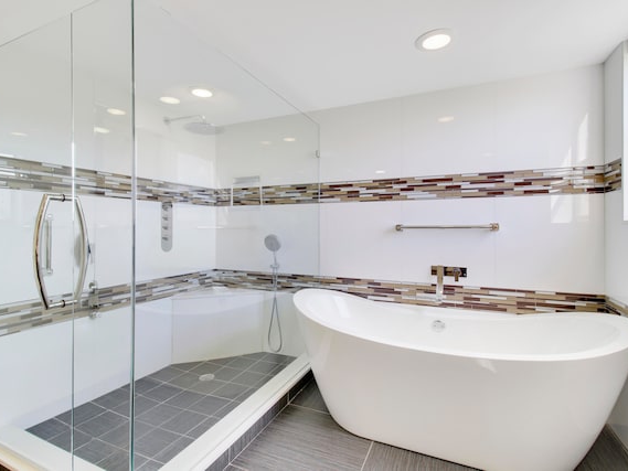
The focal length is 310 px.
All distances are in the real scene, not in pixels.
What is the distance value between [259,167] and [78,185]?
123cm

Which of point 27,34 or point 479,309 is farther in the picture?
point 479,309

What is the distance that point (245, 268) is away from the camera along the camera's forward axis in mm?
2493

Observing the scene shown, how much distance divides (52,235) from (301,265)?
5.65ft

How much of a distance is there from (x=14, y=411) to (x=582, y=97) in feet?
13.0

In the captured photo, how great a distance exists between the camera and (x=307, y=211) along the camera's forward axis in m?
2.75

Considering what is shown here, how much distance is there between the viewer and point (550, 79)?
7.03 feet

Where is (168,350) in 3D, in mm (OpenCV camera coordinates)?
(-990, 777, 2064)

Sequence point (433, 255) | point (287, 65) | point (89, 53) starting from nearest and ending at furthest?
1. point (89, 53)
2. point (287, 65)
3. point (433, 255)

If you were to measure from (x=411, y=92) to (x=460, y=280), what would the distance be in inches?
58.7

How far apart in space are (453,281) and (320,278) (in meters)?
1.07

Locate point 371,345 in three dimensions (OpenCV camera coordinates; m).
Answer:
(0.29, 0.57, 1.61)

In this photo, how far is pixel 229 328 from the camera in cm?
242

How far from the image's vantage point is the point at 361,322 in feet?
7.94

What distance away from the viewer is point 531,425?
4.68ft

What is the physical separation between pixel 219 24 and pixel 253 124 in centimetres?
87

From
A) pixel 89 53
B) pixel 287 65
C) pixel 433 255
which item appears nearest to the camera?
pixel 89 53

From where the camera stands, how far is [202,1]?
4.66 feet

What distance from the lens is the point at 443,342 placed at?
225 centimetres

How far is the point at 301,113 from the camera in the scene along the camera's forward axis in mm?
2742

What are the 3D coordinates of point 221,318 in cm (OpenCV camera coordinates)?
(-73, 65, 240)

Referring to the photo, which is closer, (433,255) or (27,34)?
(27,34)

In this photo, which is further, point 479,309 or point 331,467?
point 479,309
